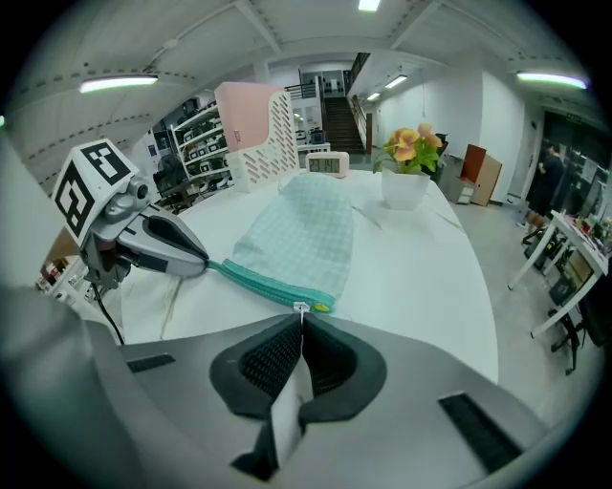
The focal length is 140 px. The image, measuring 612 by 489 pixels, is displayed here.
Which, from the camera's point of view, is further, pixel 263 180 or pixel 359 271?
pixel 263 180

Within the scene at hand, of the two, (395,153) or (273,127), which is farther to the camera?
(273,127)

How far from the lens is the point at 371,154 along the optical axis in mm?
3755

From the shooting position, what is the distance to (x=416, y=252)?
0.15 metres

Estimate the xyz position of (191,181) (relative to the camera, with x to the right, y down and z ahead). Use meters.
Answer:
(-2.405, -1.279, 2.496)

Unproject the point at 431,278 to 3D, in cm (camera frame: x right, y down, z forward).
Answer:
(13.4, 3.9, 12.1)

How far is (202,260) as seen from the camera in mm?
150

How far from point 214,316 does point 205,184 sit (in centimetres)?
373.5

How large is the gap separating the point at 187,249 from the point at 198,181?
3646 mm

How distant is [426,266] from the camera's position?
13.3 cm

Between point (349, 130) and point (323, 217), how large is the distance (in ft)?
16.68

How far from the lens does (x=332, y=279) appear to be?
0.13 metres

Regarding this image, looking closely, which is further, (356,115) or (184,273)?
(356,115)

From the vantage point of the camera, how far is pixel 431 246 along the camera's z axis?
153 millimetres

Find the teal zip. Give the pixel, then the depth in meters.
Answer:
[257,280], 0.129 meters

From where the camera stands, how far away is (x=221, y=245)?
212 millimetres

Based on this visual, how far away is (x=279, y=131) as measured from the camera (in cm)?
41.0

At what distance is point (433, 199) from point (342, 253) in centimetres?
29.4
